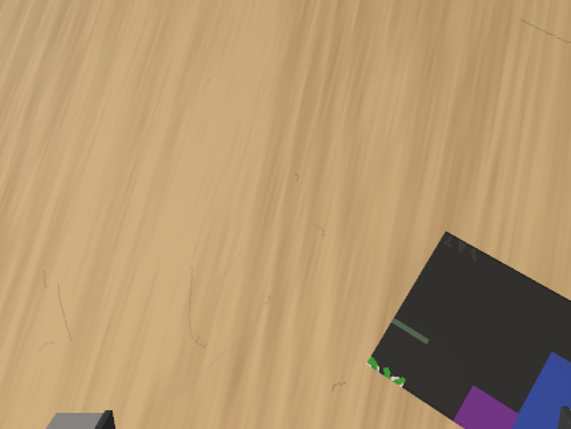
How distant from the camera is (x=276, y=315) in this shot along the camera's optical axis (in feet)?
0.781

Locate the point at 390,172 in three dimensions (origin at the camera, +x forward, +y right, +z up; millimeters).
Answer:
(242, 47, 19)

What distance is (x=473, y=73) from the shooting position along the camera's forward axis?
0.244 metres

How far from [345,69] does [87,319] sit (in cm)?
16.5

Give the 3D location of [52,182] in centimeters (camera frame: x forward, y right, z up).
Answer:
(28.3, -11.3, 1.6)

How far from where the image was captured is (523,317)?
0.157 m

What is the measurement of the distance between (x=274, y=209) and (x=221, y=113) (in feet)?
0.186

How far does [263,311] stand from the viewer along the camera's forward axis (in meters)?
0.240

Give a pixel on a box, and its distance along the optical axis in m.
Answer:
[550, 359], 0.152 m

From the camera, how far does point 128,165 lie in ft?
0.903

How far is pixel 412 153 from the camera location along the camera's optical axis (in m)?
0.242

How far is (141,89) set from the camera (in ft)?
0.935

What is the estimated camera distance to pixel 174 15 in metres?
0.292
